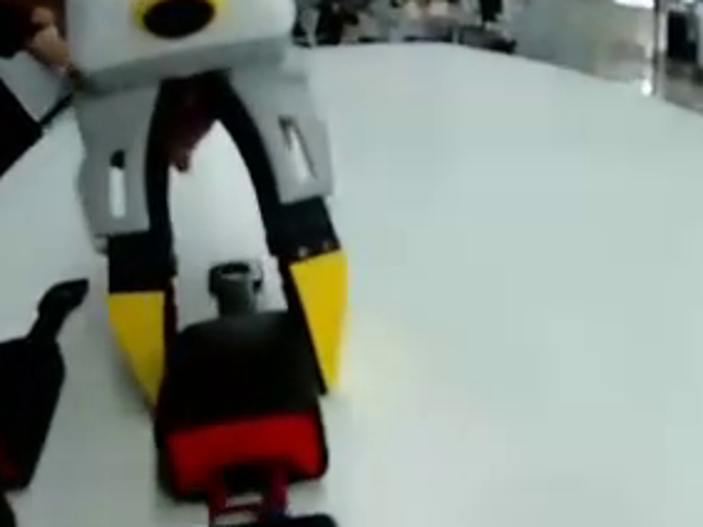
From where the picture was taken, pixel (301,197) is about 19.1 cm away.
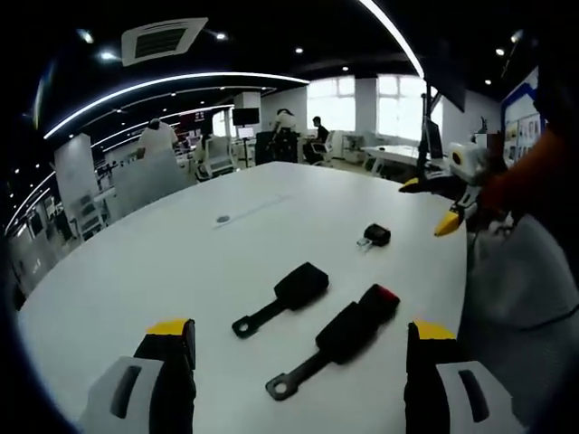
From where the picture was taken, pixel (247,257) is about 36.2 cm away.
